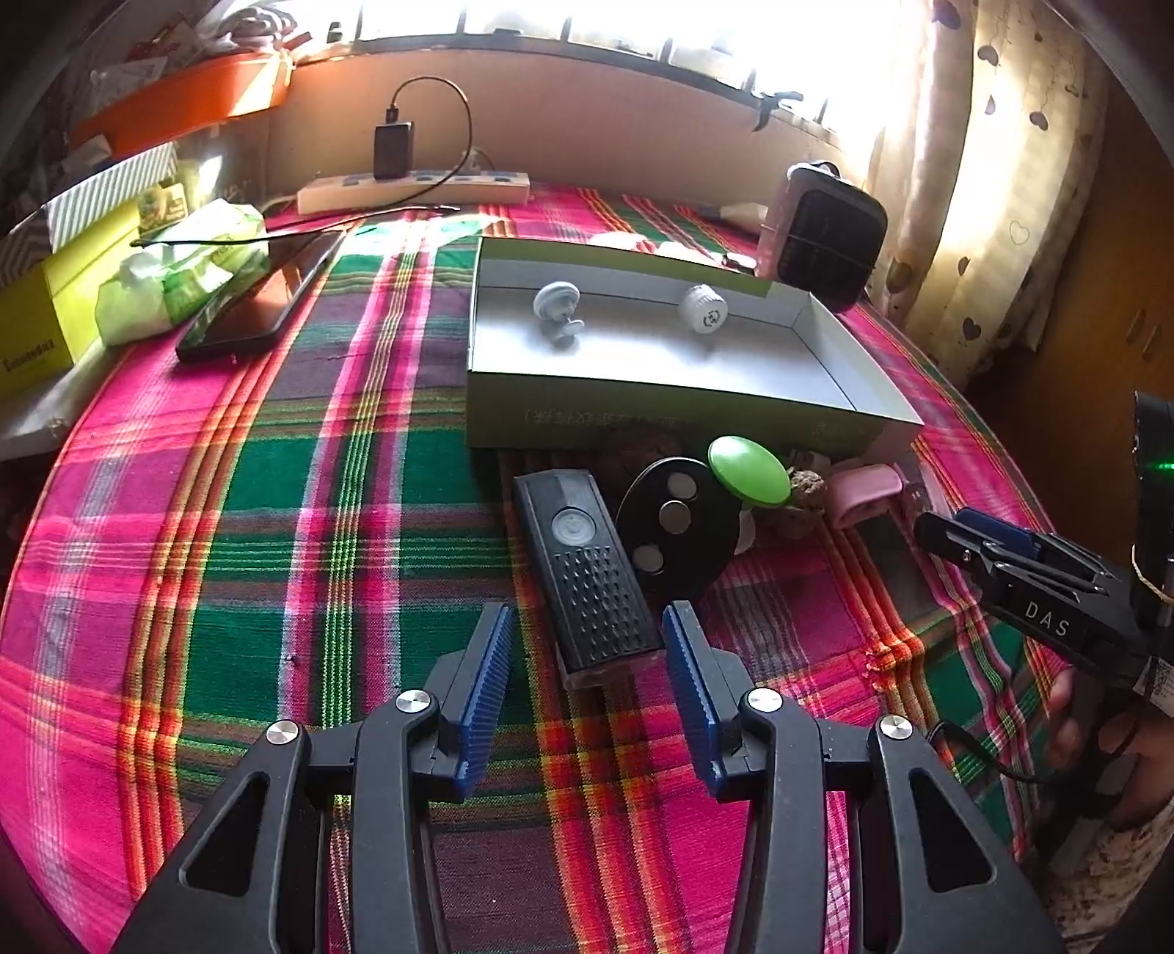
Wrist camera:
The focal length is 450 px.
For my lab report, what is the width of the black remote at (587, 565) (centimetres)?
2.5 cm

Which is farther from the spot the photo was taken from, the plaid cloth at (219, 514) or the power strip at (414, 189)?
the power strip

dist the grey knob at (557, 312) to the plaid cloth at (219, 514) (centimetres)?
18.8 cm

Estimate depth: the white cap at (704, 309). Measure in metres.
0.250 m

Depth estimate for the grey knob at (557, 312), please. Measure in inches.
8.9 in

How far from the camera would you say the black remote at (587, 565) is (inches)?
4.8 in

